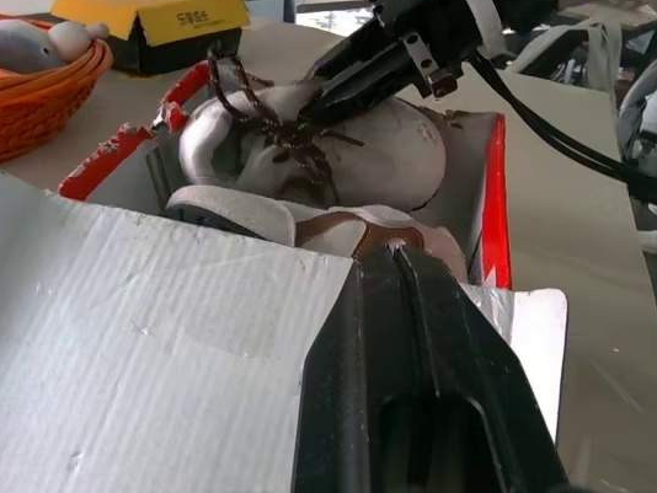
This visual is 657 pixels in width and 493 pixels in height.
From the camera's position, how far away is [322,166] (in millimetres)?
257

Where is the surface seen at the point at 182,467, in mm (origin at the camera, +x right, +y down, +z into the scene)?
(-32, 49, 109)

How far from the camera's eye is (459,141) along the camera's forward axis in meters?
0.272

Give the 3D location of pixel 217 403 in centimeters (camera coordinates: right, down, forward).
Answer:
(-2.6, 3.7, 11.6)

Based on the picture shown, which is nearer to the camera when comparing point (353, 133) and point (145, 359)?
point (145, 359)

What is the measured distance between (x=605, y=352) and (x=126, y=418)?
0.850ft

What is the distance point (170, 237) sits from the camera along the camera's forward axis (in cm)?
14.0

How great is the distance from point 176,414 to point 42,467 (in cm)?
3.1

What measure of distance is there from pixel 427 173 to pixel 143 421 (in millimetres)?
196

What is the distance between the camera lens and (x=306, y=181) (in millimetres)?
255

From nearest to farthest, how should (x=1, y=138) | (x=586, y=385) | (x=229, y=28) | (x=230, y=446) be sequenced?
1. (x=230, y=446)
2. (x=586, y=385)
3. (x=1, y=138)
4. (x=229, y=28)

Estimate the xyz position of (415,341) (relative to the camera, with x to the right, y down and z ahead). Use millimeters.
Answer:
(12, 13, 65)

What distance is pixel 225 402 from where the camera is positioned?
4.55 inches

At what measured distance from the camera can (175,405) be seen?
0.117 m

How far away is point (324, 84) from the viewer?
25.8 centimetres

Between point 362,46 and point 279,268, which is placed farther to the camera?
point 362,46

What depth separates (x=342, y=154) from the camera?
25.9 centimetres

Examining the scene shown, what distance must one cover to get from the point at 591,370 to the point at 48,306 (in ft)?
0.844

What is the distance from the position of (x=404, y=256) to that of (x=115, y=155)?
14.7 centimetres

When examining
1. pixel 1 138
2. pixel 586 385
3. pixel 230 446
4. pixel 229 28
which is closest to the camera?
pixel 230 446

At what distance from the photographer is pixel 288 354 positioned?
119 mm

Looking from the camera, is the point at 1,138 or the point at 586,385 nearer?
the point at 586,385
